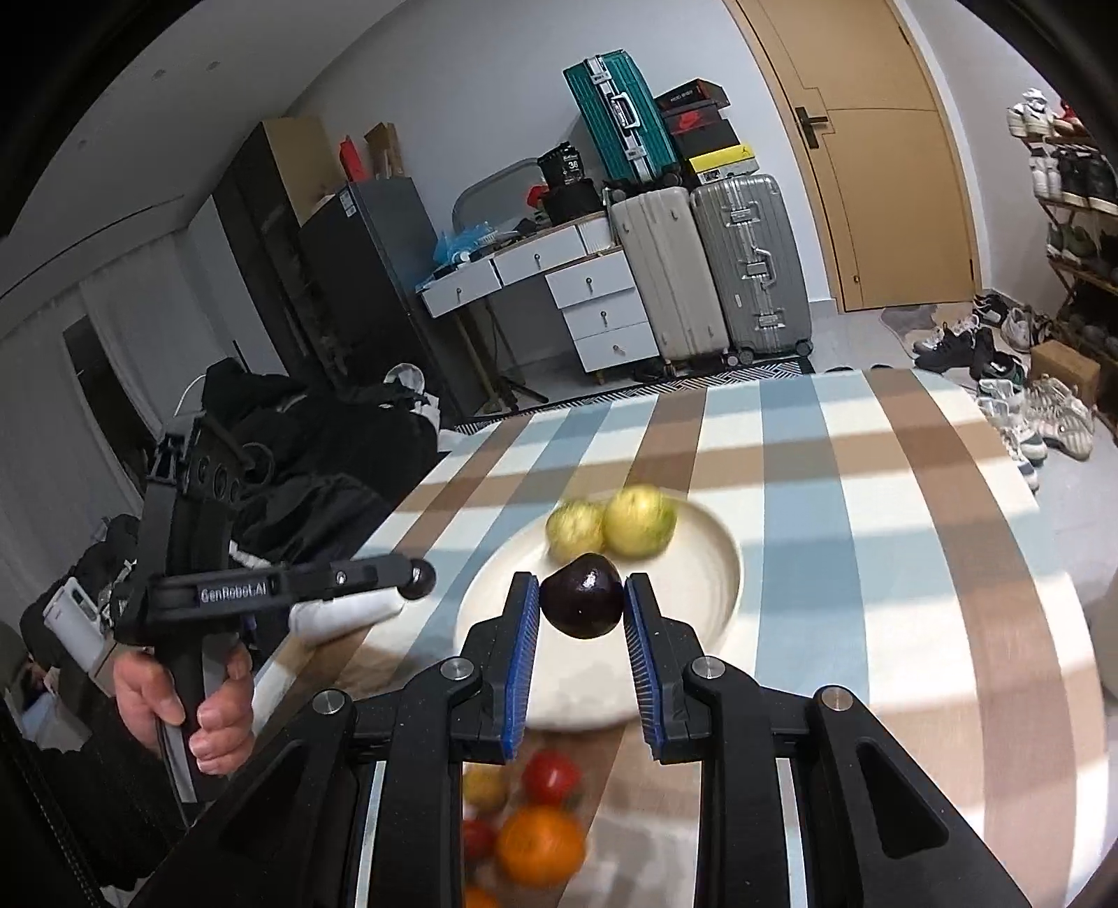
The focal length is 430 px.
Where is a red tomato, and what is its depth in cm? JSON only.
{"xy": [549, 780], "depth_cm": 16.7}
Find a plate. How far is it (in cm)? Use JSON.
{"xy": [580, 689], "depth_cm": 23.3}
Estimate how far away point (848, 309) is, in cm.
169.4
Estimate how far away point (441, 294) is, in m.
1.754
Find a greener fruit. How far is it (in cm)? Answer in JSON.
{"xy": [638, 522], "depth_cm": 28.2}
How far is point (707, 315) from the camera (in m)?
1.517
